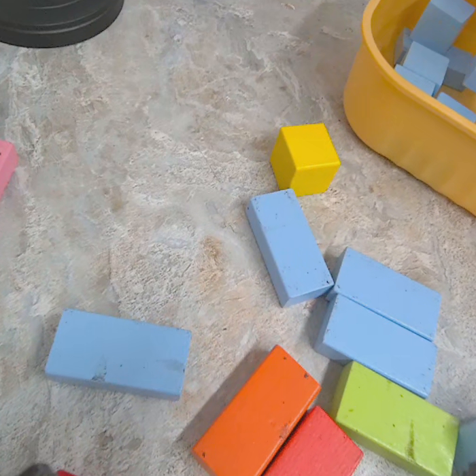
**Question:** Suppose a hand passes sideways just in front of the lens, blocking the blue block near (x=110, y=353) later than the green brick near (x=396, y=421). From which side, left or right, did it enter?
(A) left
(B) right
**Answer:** B

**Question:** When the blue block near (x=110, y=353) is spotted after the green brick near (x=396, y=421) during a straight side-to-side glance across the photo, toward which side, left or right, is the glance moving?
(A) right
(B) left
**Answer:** B

